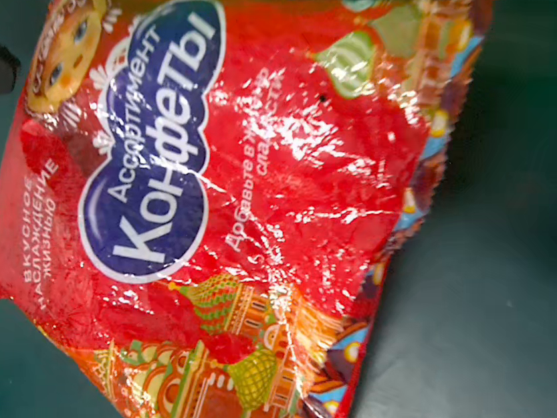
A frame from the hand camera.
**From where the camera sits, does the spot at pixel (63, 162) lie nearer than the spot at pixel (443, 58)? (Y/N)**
N

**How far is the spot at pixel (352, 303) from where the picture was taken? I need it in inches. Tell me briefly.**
Close to 6.1 inches.

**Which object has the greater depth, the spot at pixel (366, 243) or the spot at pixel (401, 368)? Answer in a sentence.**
The spot at pixel (401, 368) lies farther out.

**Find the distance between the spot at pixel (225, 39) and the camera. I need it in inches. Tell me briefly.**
Looks like 6.3 inches.

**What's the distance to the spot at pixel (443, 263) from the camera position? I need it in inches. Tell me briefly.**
Maybe 7.2 inches.

